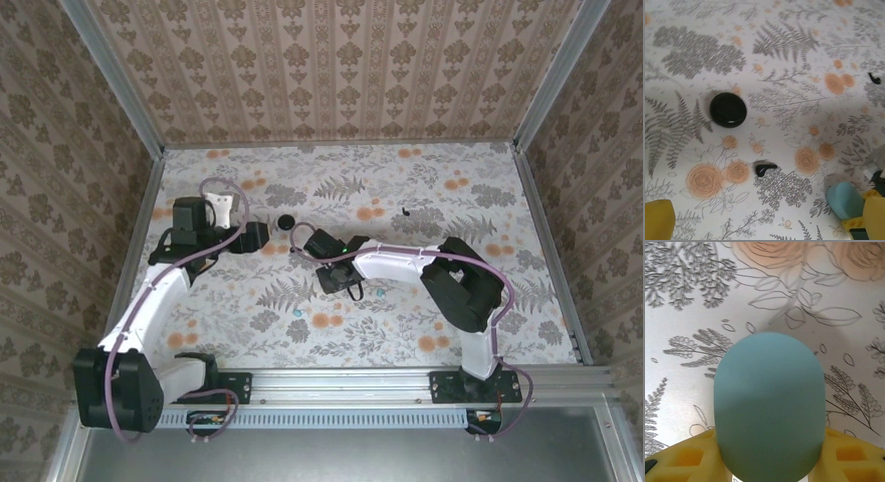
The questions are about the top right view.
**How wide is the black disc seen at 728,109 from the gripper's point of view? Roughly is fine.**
About 47mm

